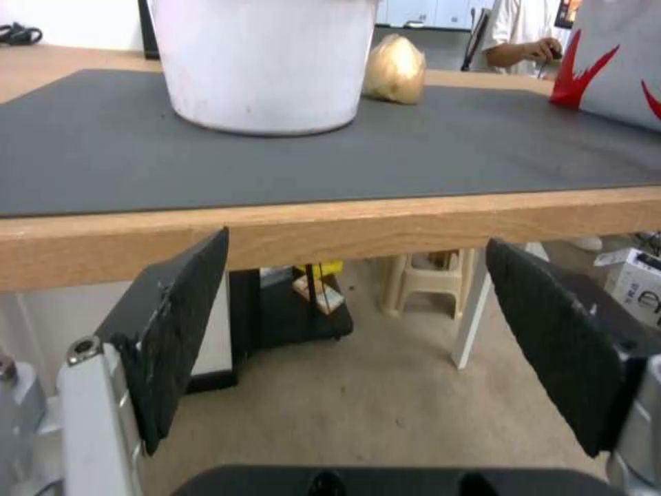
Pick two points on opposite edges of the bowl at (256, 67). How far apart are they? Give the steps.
True size ≈ 18.8 cm
Edge pixels: (162, 67), (365, 67)
Apparent size = 365 − 162 = 203 px
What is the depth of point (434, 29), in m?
2.92
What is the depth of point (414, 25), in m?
2.82
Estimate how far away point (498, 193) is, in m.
0.26
